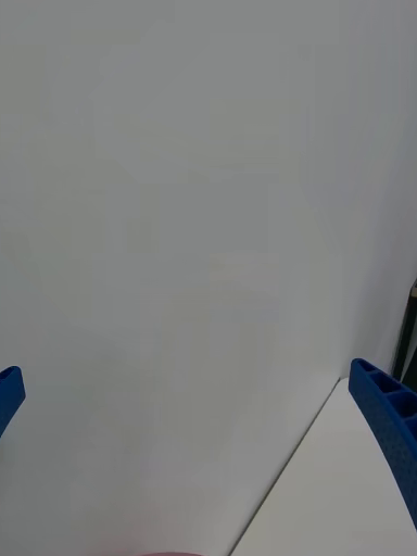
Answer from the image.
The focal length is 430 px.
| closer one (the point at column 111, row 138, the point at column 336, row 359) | The point at column 111, row 138 |
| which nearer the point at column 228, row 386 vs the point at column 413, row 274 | The point at column 228, row 386 |
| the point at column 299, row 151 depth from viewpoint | 346 mm |
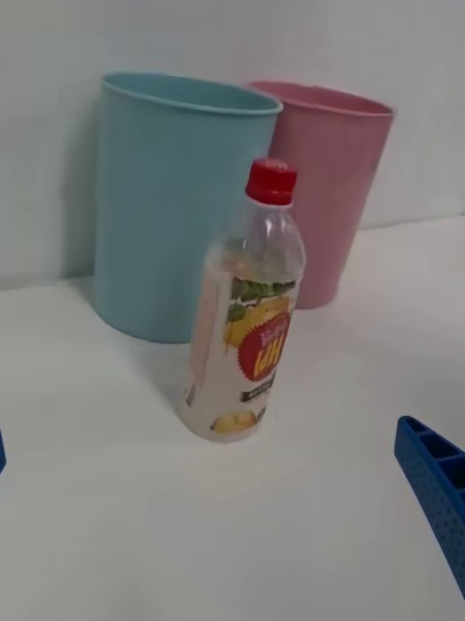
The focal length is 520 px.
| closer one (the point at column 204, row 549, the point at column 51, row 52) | The point at column 204, row 549 |
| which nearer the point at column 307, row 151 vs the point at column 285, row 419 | The point at column 285, row 419 |
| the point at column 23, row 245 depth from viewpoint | 526 mm |
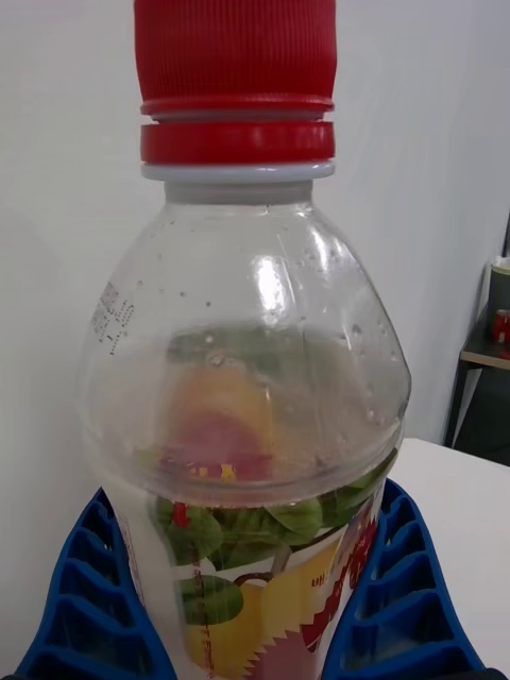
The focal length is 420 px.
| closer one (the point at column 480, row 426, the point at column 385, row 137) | The point at column 385, row 137 |
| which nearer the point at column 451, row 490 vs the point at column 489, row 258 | The point at column 451, row 490 |
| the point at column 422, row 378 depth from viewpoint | 808 mm |
